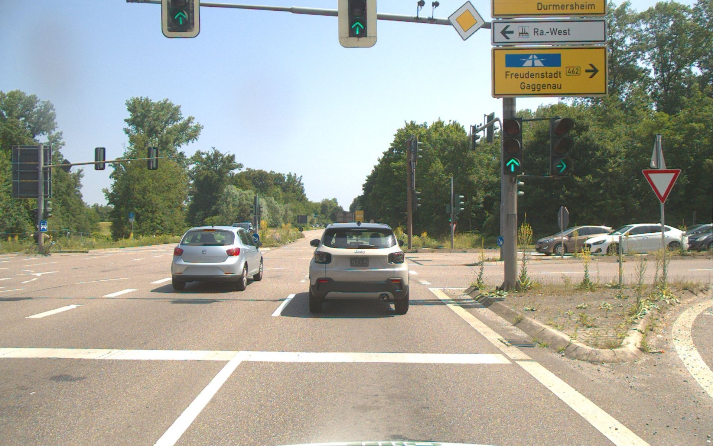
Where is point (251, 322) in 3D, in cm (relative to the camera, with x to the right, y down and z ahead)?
(-175, 155, 945)

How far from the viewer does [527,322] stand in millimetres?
9184

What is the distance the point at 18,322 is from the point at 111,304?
2.18 m

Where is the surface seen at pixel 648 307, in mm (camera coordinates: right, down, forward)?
(4709, 1387, 9860)

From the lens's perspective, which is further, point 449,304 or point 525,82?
point 525,82

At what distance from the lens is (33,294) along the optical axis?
42.6 feet

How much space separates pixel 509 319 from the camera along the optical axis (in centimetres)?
990

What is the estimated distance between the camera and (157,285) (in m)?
14.9

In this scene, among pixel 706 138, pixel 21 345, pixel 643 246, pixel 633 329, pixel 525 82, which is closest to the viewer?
pixel 21 345

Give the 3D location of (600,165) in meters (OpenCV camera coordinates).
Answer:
(19.62, -4.19, 49.34)

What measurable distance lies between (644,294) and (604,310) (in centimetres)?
220

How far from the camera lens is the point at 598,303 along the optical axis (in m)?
10.5

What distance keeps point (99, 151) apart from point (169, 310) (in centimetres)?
2995

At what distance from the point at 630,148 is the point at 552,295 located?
44.5m

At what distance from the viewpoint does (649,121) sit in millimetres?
49489

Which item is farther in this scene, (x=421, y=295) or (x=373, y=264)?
(x=421, y=295)

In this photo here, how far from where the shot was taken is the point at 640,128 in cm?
4771

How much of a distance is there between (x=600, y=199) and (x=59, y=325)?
151 feet

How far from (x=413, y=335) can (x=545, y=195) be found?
1744 inches

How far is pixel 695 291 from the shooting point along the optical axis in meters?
12.7

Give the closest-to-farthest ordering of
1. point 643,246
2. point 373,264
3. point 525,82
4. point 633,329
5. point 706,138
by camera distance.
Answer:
point 633,329 → point 373,264 → point 525,82 → point 643,246 → point 706,138

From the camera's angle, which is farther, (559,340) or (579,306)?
(579,306)

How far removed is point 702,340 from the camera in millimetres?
8035
